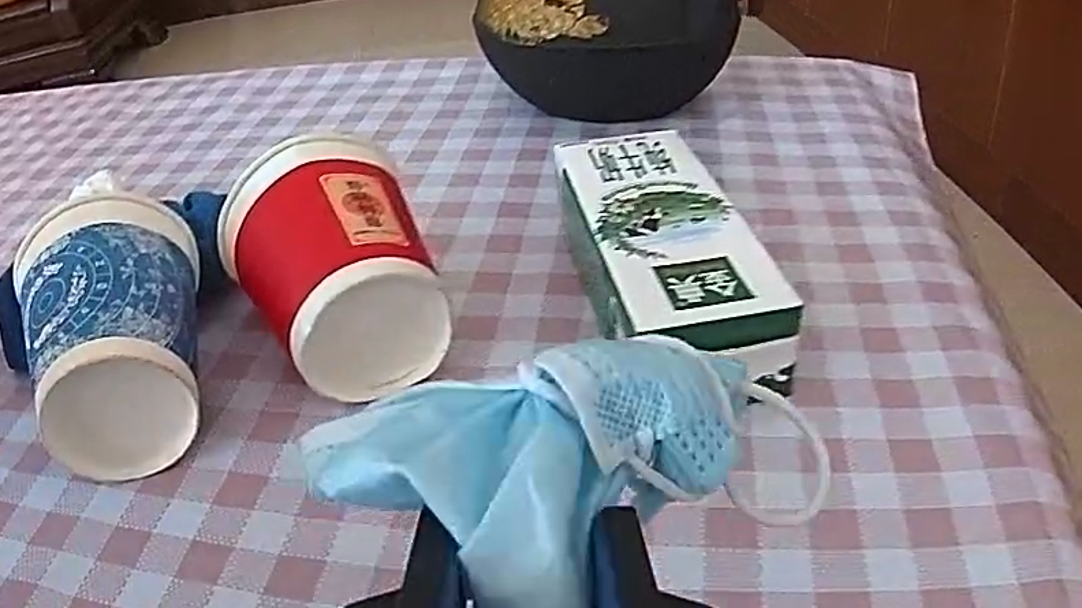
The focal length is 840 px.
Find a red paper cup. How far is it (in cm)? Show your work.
Pixel: (317, 232)
Edge pixels: (253, 301), (418, 234)
Span in the image = √((418 − 253)² + (301 − 234)²) = 178 px
Real span ≈ 6.0 cm
Distance from the camera = focal length × real span ÷ span in the image = 840 × 6.0 ÷ 178 = 28.3 cm
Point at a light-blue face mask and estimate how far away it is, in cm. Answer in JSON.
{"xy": [522, 461], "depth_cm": 11.3}
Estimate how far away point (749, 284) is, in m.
0.247
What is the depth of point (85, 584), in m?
0.213
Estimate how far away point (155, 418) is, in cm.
23.9
